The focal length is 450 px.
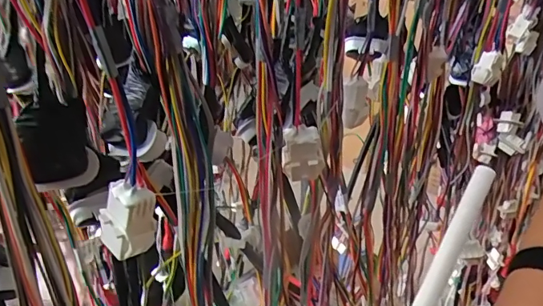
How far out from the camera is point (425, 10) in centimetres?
36.4

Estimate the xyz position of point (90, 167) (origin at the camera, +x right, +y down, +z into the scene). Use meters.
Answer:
(-0.108, 0.008, 0.269)

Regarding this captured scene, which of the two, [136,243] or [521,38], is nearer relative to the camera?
[136,243]

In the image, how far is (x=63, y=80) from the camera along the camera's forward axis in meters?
0.255

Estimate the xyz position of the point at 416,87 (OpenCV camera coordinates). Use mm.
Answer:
(128, -58, 398)

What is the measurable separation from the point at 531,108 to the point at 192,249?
0.638 meters

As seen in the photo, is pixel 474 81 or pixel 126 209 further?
pixel 474 81

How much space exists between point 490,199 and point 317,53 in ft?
1.680

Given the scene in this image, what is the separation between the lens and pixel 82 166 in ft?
0.869

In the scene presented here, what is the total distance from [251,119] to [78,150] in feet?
0.529

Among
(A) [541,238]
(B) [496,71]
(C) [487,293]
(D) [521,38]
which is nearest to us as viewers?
(A) [541,238]

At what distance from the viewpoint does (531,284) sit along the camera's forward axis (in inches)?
12.77

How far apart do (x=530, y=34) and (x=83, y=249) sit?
63.8cm

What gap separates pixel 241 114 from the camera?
39.0 centimetres

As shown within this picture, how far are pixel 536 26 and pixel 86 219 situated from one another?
64.2 cm

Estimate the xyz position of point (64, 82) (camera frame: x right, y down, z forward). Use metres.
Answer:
(-0.118, -0.040, 0.256)

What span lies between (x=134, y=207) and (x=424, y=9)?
0.286 metres

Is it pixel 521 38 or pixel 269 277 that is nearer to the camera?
pixel 269 277

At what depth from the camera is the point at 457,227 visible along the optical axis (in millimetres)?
253

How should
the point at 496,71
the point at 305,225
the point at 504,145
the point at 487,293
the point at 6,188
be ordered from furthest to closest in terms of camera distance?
the point at 487,293 > the point at 504,145 > the point at 496,71 > the point at 305,225 > the point at 6,188

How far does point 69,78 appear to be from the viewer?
10.06 inches

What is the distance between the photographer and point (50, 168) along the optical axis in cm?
25.3

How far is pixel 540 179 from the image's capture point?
70.2cm
